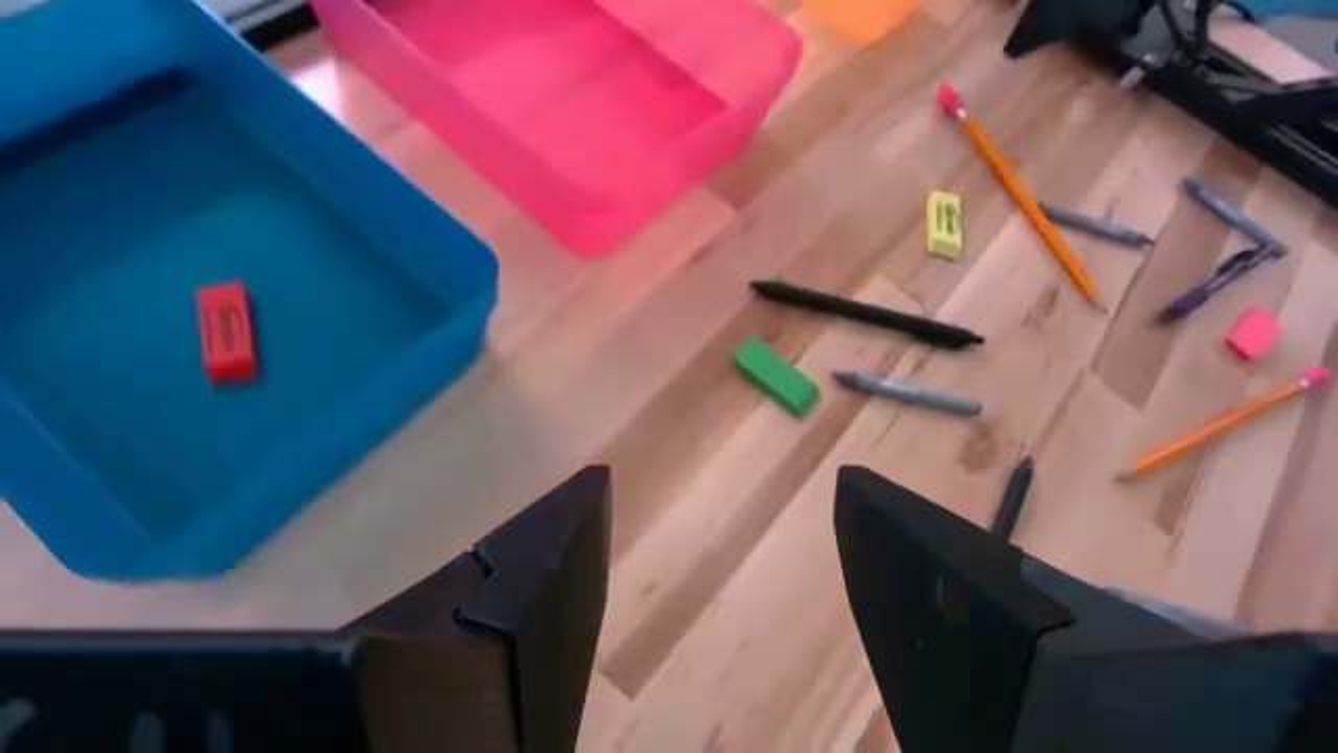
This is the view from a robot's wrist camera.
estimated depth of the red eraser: 318 mm
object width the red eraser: 24 mm
